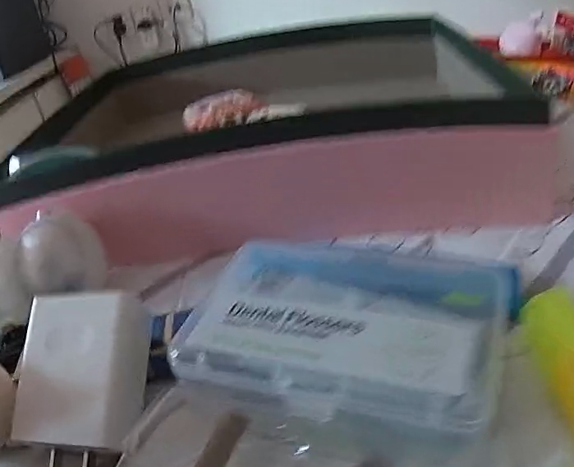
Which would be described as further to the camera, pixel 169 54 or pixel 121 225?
pixel 169 54

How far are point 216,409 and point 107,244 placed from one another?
112 millimetres

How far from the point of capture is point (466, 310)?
5.10 inches

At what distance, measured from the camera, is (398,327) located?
0.126 m

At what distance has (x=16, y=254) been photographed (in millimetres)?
196

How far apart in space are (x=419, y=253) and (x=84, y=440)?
14.4cm

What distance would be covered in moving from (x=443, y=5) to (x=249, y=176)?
126.5 centimetres

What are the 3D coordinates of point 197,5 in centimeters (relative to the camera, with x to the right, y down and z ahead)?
(-22.7, -64.4, 129.2)

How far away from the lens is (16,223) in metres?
0.222

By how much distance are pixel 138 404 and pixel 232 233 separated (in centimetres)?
9.7

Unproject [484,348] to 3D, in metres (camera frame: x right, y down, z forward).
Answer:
(0.050, 0.027, 0.118)

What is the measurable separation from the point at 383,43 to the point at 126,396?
349mm

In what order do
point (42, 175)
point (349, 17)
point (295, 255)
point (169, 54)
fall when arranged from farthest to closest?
point (349, 17) → point (169, 54) → point (42, 175) → point (295, 255)

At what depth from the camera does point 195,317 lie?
0.142m

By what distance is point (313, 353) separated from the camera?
0.124m

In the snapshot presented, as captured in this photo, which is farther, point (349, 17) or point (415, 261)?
point (349, 17)

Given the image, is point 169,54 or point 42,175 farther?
point 169,54

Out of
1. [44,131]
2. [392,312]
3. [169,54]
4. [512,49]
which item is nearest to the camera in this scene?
[392,312]

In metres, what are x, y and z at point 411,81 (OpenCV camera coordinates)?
(0.102, -0.128, 0.397)

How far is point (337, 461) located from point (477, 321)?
0.175 feet

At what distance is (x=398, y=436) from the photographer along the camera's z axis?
0.378 feet

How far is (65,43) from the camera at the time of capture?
4.415 feet

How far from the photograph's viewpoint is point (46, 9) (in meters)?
1.288
